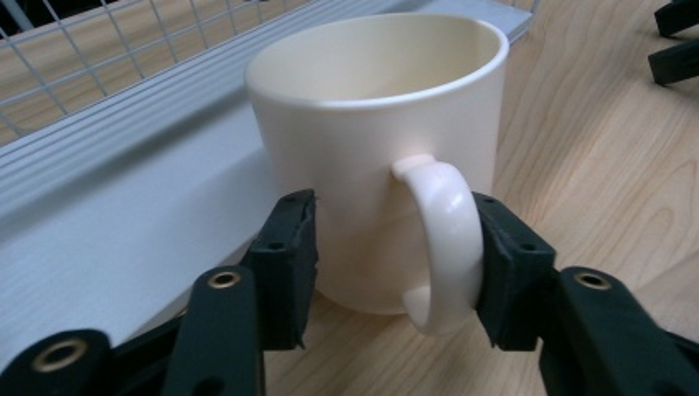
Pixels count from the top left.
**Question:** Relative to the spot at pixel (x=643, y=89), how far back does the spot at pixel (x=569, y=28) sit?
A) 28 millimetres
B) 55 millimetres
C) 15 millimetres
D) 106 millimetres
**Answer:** B) 55 millimetres

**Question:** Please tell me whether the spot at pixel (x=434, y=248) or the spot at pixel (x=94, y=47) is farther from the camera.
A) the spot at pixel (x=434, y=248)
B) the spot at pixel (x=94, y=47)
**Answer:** B) the spot at pixel (x=94, y=47)

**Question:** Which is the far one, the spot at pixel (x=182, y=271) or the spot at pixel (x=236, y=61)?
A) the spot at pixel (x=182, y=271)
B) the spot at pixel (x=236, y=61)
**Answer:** B) the spot at pixel (x=236, y=61)

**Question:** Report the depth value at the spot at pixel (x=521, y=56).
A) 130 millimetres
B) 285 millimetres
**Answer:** B) 285 millimetres

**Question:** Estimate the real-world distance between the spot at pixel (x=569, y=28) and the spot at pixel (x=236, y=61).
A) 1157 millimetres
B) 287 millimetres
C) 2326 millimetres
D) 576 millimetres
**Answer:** B) 287 millimetres

